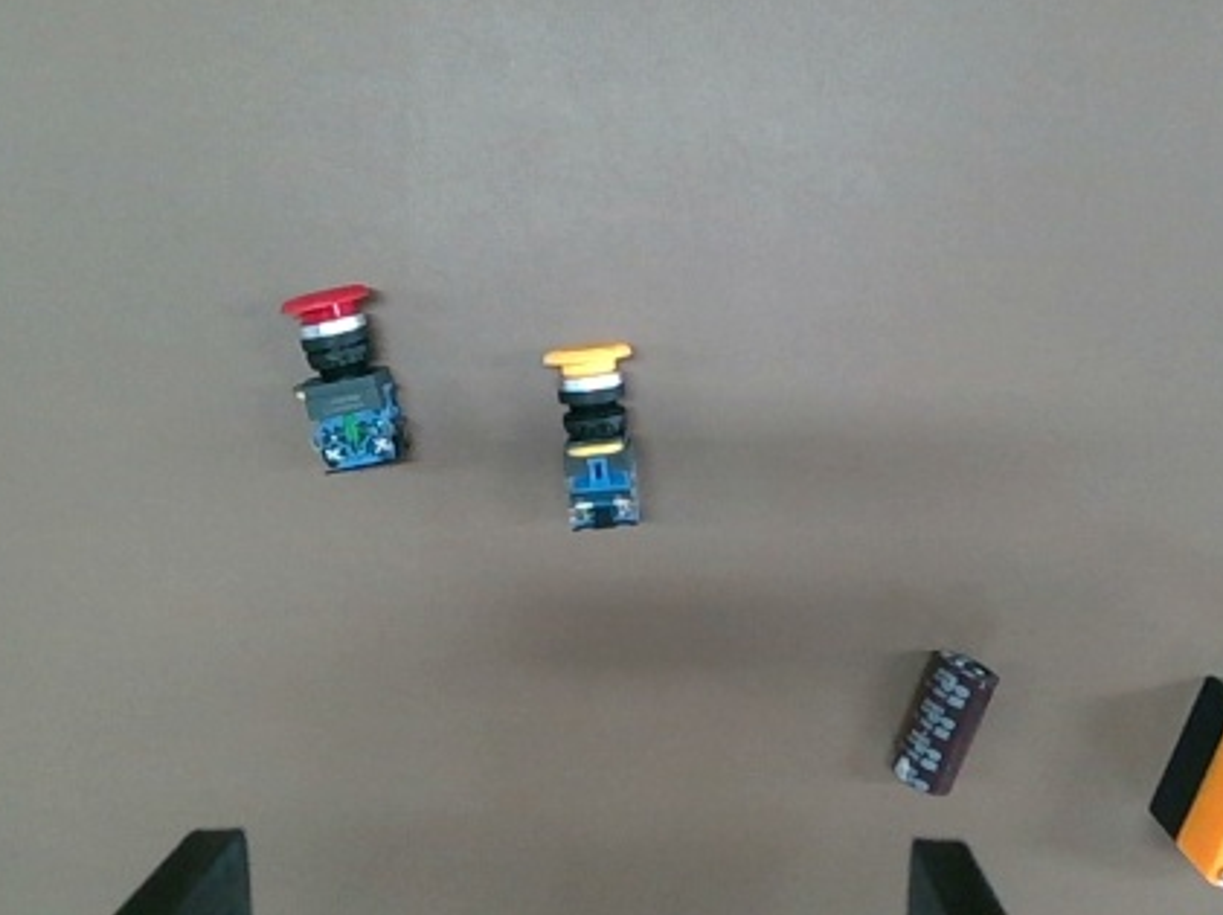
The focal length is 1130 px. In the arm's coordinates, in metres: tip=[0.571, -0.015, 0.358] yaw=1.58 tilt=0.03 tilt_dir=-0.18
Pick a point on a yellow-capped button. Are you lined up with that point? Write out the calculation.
Yellow-capped button: at (591, 437)
Where the gripper would land: (636, 483)
Offset right in the image: about -0.019 m
Offset up in the image: about 0.019 m
Image right, in the arm's axes = (cos(yaw), sin(yaw)) = (cos(1.58), sin(1.58)) = (-0.009, 1.000)
Image up, in the arm's axes = (-sin(yaw), cos(yaw)) = (-1.000, -0.009)
Move = offset right * image right + offset up * image up = -0.019 * (-0.009, 1.000) + 0.019 * (-1.000, -0.009) = (-0.019, -0.019) m
Target = tip + move = (0.571, -0.015) + (-0.019, -0.019) = (0.552, -0.034) m
Length of the move = sqrt((-0.019)^2 + (-0.019)^2) = 0.027 m
Lined up (within 0.02 m)? 0.027 >= 0.02, so no
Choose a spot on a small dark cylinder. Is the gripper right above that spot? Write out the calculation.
Small dark cylinder: at (948, 718)
Where the gripper would land: (636, 483)
Offset right in the image: about 0.142 m
Offset up in the image: about -0.112 m
Image right, in the arm's axes = (cos(yaw), sin(yaw)) = (cos(1.58), sin(1.58)) = (-0.009, 1.000)
Image up, in the arm's axes = (-sin(yaw), cos(yaw)) = (-1.000, -0.009)
Move = offset right * image right + offset up * image up = 0.142 * (-0.009, 1.000) + (-0.112) * (-1.000, -0.009) = (0.111, 0.143) m
Target = tip + move = (0.571, -0.015) + (0.111, 0.143) = (0.682, 0.128) m
Length of the move = sqrt(0.111^2 + 0.143^2) = 0.181 m
Lined up (within 0.02 m)? 0.181 >= 0.02, so no
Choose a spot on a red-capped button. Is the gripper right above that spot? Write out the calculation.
Red-capped button: at (335, 381)
Where the gripper would land: (636, 483)
Offset right in the image: about -0.130 m
Offset up in the image: about 0.045 m
Image right, in the arm's axes = (cos(yaw), sin(yaw)) = (cos(1.58), sin(1.58)) = (-0.009, 1.000)
Image up, in the arm's axes = (-sin(yaw), cos(yaw)) = (-1.000, -0.009)
Move = offset right * image right + offset up * image up = -0.130 * (-0.009, 1.000) + 0.045 * (-1.000, -0.009) = (-0.044, -0.130) m
Target = tip + move = (0.571, -0.015) + (-0.044, -0.130) = (0.527, -0.145) m
Length of the move = sqrt((-0.044)^2 + (-0.130)^2) = 0.137 m
Lined up (within 0.02 m)? 0.137 >= 0.02, so no
